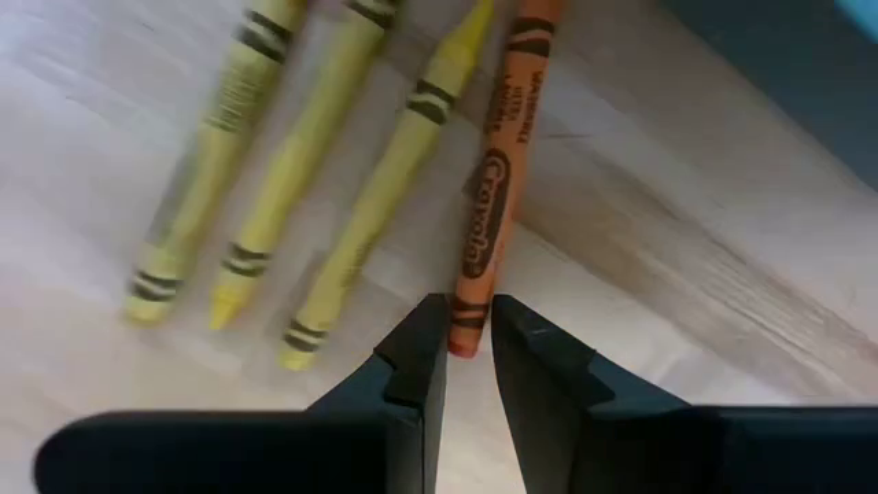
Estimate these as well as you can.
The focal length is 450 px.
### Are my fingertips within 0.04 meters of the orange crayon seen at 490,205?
Yes

